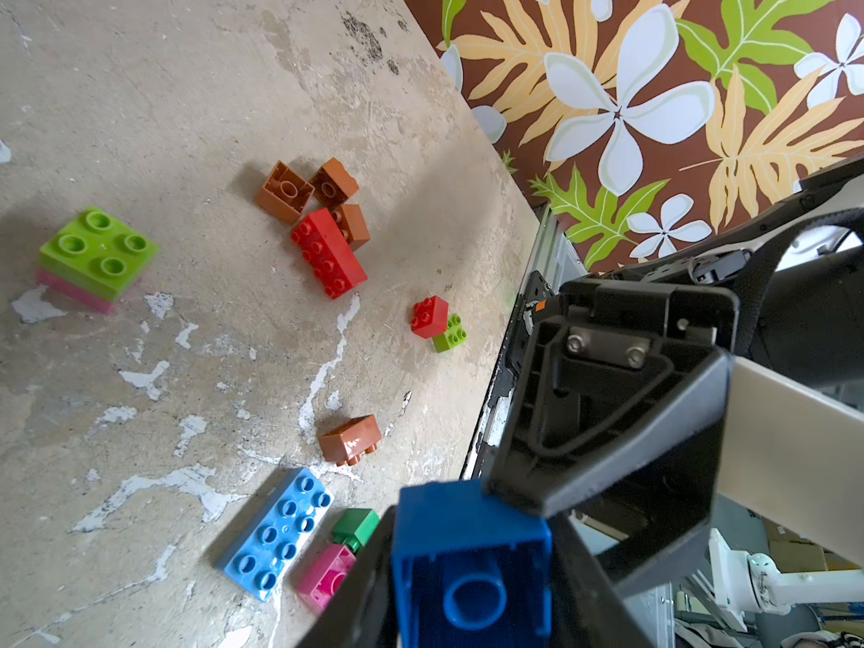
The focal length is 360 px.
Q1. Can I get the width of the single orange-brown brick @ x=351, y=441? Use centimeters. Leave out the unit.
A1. 2.7

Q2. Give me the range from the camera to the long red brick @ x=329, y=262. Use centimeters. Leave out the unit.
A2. 29.3

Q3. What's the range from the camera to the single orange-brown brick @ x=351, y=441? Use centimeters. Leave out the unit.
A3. 26.2

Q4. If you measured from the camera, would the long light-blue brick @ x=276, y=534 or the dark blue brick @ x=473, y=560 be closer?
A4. dark blue brick

